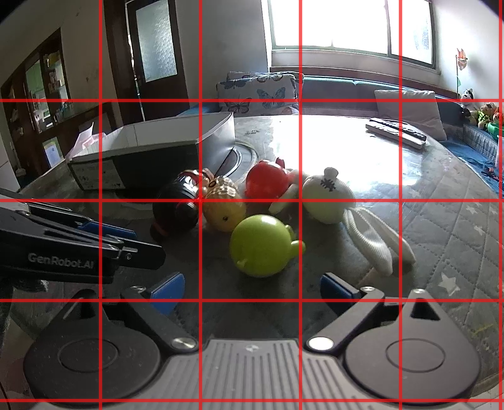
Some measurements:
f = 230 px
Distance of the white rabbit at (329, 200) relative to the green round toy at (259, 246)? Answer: 8.6 cm
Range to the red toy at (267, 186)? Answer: 25.0 cm
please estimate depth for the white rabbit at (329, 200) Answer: 20.7 cm
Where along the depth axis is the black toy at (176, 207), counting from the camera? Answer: 20.9 cm
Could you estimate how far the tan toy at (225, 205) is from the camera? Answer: 21.8 cm
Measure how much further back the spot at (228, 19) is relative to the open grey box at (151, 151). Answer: 117.1 cm
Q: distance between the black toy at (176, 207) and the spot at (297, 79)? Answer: 170.6 cm
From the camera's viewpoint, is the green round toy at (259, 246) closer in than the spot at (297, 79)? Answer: Yes
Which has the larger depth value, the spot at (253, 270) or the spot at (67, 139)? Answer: The spot at (67, 139)
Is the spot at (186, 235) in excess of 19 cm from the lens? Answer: Yes
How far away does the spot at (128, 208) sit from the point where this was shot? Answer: 30.5 cm
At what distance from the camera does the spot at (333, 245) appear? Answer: 21.3 cm
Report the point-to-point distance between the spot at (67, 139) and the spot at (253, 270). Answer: 332.7 cm
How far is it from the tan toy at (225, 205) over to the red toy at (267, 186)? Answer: 5.6 cm
